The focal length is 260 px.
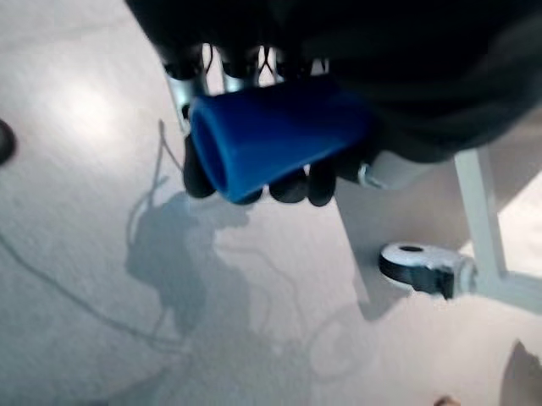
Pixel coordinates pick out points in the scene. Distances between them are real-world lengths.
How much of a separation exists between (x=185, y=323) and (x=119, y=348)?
8.7cm

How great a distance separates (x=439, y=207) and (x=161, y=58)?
659mm

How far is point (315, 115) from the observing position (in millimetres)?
89

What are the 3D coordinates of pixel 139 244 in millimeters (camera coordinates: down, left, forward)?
(38, 192, 371)

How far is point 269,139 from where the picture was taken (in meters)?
0.083

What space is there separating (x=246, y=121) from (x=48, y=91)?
38.3 centimetres

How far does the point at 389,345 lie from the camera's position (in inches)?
21.99

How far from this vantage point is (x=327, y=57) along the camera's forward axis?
65 millimetres

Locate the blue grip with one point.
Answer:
(276, 134)

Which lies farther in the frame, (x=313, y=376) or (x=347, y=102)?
(x=313, y=376)

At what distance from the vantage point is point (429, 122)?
68mm

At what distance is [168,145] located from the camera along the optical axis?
38.2 cm

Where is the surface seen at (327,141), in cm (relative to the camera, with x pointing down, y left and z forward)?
(-2.6, -1.7, 9.2)

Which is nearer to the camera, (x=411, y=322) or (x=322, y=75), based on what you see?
(x=322, y=75)

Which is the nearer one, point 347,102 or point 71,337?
point 347,102

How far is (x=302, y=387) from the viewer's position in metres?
0.478

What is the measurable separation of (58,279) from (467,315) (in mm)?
836

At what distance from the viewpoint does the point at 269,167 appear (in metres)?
0.086
